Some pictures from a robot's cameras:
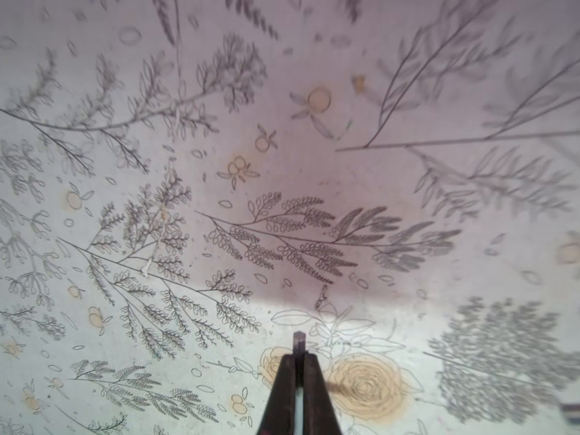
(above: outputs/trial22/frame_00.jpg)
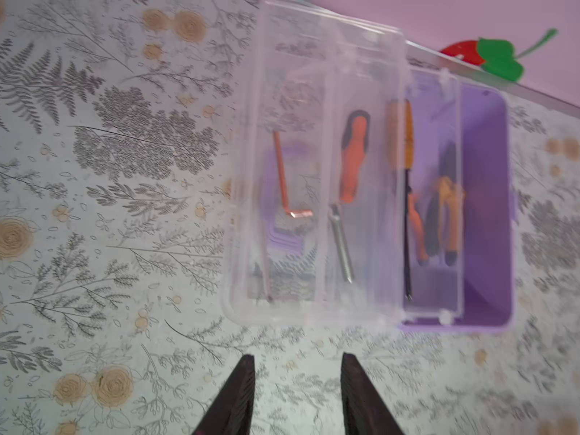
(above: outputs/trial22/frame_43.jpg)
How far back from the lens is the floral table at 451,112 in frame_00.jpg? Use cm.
8.5 cm
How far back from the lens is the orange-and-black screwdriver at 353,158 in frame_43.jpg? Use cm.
23.3 cm
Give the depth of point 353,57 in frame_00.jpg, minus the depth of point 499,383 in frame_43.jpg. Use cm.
-23.4 cm
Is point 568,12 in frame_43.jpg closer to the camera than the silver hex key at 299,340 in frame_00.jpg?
no
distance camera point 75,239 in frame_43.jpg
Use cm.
27.7 cm
